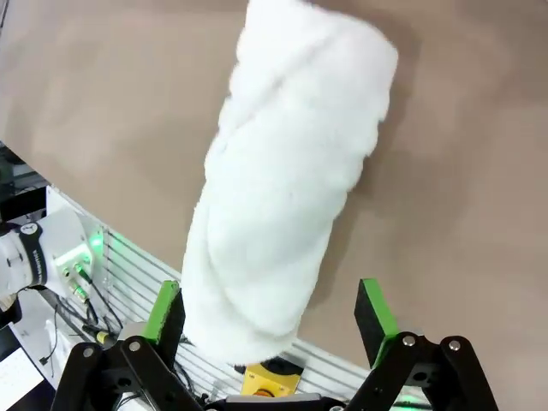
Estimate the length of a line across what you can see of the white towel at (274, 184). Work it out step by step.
True size ≈ 7.4 cm
Edges: (204, 165), (344, 204)
Size in the image = √((344 - 204)² + (204 - 165)²) = 145 px
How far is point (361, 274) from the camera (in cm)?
20.8
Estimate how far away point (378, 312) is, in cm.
11.0
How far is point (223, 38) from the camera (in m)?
0.201
